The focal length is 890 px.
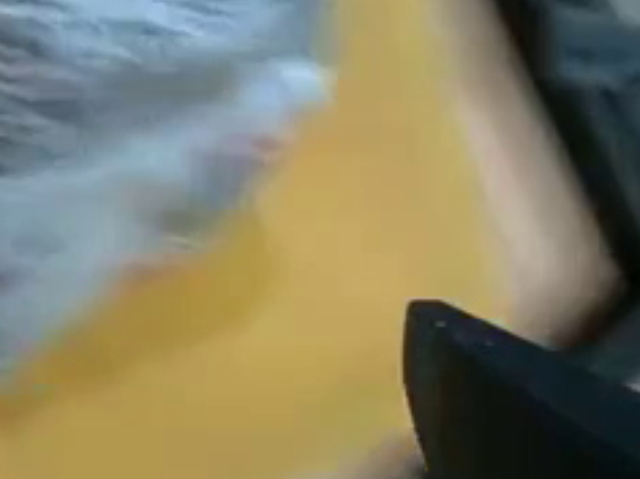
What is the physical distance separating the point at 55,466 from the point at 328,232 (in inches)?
3.85

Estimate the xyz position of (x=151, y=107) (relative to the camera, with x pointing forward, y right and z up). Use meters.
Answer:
(0.170, -0.033, 0.026)

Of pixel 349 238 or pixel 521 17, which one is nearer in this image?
pixel 349 238

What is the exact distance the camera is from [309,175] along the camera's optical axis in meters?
0.250

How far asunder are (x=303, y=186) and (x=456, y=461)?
155mm

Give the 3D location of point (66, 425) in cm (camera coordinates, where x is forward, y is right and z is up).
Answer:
(20.8, -6.1, -4.5)

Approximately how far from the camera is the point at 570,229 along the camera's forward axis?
0.308m

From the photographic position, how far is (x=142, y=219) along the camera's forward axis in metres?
0.181

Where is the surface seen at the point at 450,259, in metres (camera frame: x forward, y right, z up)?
(0.280, 0.037, -0.006)

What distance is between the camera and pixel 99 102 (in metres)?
0.163

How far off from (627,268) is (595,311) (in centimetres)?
1.9

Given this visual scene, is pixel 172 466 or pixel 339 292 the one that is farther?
pixel 339 292

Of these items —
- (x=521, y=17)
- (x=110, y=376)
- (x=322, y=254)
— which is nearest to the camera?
(x=110, y=376)

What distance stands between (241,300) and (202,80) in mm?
77

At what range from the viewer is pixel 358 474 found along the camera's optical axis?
25.7cm

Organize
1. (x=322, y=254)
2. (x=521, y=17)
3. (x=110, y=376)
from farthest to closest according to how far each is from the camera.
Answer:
(x=521, y=17)
(x=322, y=254)
(x=110, y=376)

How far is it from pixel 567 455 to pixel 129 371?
0.496 feet

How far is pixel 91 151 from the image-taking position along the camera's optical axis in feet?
0.543

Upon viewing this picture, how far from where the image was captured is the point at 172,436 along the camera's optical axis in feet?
0.734

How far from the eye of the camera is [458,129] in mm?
283

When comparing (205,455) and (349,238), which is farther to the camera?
(349,238)

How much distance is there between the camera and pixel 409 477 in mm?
268

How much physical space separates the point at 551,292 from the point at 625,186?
0.131ft
